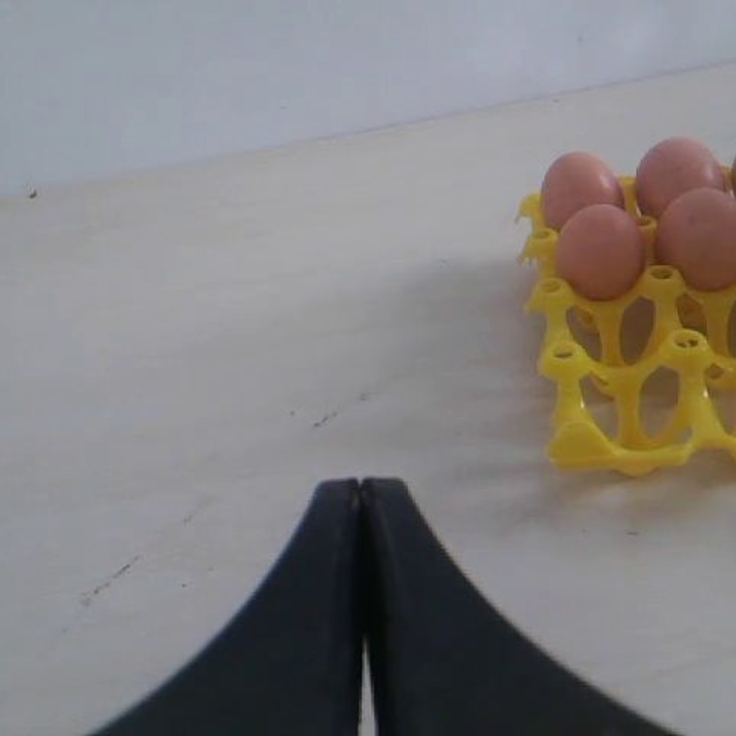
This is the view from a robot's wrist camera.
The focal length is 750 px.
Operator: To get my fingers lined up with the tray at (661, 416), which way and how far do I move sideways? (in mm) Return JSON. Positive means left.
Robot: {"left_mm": -135}
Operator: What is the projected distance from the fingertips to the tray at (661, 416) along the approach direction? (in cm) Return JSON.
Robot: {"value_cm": 19.9}
